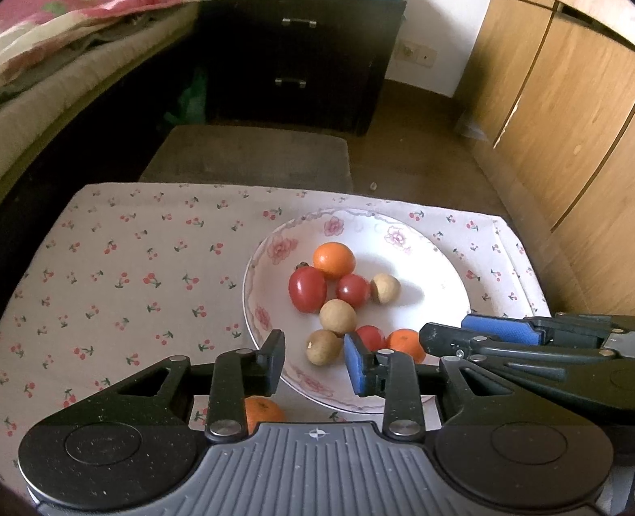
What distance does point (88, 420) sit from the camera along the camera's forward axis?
4.9 centimetres

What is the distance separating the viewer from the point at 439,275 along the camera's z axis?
10.41 inches

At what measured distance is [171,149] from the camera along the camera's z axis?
38.2 centimetres

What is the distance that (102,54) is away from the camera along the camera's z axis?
29.5cm

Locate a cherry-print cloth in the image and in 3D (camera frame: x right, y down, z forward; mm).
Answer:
(115,286), at (-184, 24, 231)

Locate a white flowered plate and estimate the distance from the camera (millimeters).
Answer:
[435,278], 266 millimeters

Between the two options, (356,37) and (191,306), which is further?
(356,37)

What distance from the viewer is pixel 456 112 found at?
1.170 metres

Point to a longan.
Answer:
[324, 347]

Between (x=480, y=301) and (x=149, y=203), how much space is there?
375 millimetres

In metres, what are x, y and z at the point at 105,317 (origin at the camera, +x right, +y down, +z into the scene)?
(-0.182, 0.049, 0.211)

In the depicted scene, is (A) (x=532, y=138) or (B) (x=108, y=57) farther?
(A) (x=532, y=138)

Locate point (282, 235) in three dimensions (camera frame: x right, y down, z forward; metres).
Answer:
(-0.030, -0.019, 0.261)

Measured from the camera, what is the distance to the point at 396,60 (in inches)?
42.34

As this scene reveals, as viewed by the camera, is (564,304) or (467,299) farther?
(564,304)

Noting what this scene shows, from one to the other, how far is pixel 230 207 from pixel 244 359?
236 mm

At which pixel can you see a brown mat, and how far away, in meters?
[253,156], 0.391 meters

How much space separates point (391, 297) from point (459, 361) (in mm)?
151

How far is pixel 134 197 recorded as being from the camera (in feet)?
0.989

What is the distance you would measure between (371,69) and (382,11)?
19.8 cm

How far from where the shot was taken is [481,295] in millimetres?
289
